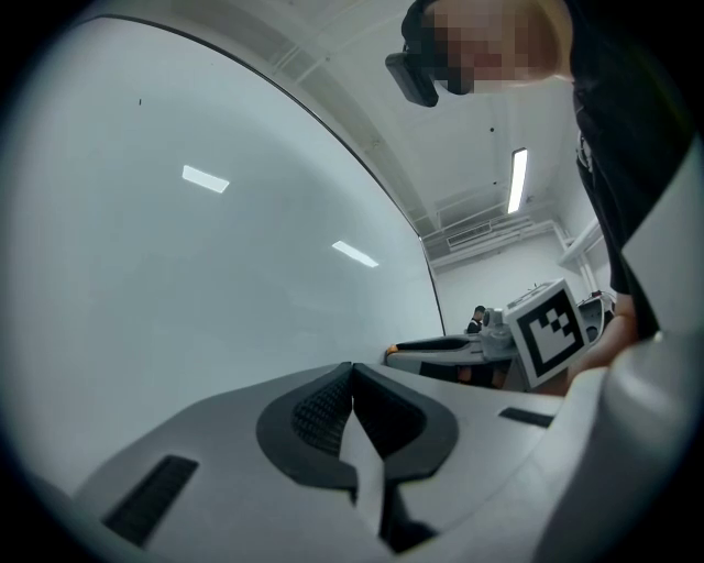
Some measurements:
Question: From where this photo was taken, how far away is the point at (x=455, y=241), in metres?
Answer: Approximately 3.159m.

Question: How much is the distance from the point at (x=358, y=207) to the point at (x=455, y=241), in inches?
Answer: Best guess: 145.1in.

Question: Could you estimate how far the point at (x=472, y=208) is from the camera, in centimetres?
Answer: Its depth is about 285.9cm.

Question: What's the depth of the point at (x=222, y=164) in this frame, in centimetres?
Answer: About 9.9cm from the camera.

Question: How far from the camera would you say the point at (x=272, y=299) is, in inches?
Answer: It's 4.4in away.

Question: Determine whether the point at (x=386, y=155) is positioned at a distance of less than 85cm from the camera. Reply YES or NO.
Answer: NO

